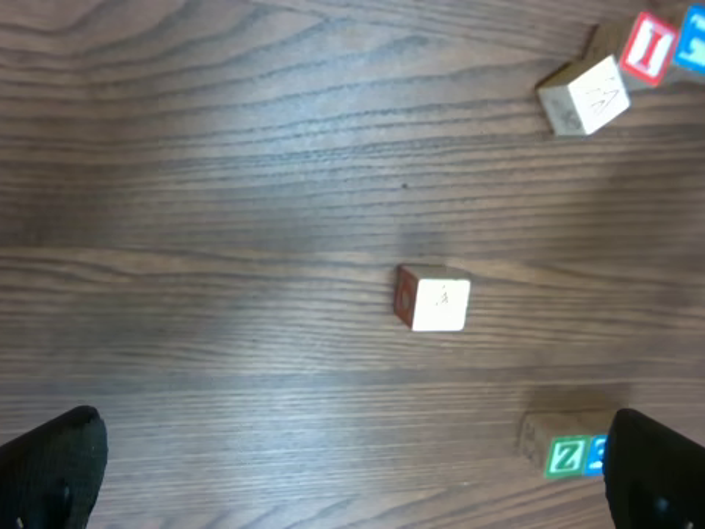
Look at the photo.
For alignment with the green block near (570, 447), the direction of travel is right.
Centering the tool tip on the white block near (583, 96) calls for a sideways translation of 12 cm to the right.
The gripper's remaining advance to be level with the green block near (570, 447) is 16 cm.
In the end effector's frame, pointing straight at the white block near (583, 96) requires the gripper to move up.
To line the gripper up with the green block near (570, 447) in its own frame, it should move 15 cm to the right and 17 cm down.
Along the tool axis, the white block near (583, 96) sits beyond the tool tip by 19 cm.
